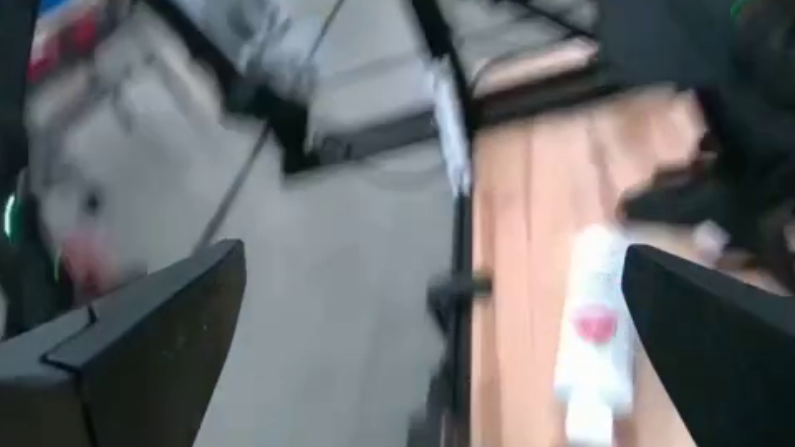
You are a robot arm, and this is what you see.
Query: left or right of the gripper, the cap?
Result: Right!
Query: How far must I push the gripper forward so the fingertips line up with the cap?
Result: Roughly 0.161m.
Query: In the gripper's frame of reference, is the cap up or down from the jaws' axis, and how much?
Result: I'd say 0.198m down.
